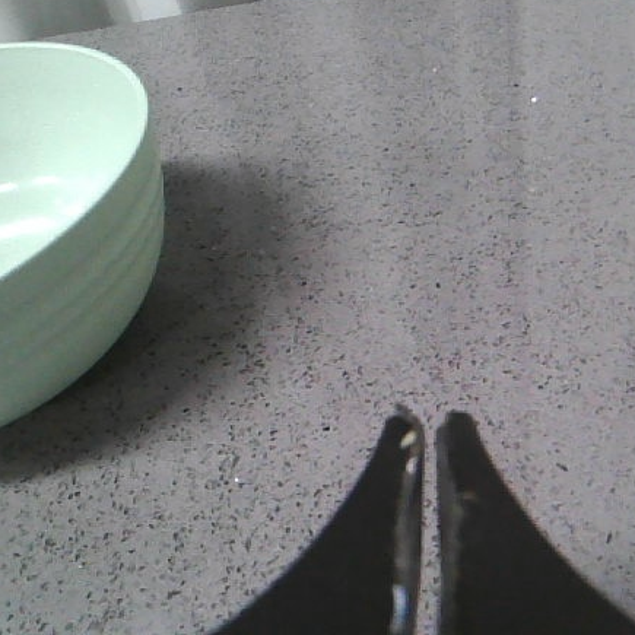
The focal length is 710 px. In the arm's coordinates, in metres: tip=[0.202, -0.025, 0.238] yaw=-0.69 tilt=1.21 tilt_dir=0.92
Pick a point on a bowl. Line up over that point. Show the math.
Bowl: pixel (56, 171)
Where the gripper would land: below the image
Gap right in the image ≈ -0.187 m
Gap up in the image ≈ 0.236 m
Image right, in the arm's axes = (cos(yaw), sin(yaw)) = (cos(-0.69), sin(-0.69)) = (0.771, -0.637)
Image up, in the arm's axes = (-sin(yaw), cos(yaw)) = (0.637, 0.771)
Move = gap right × image right + gap up × image up = -0.187 × (0.771, -0.637) + 0.236 × (0.637, 0.771) = (0.006, 0.301) m
Target = tip + move = (0.202, -0.025) + (0.006, 0.301) = (0.208, 0.276) m
Length of the move = √(0.006² + 0.301²) = 0.301 m
Lined up before the move (within 0.02 m)? 0.301 ≥ 0.02, so no
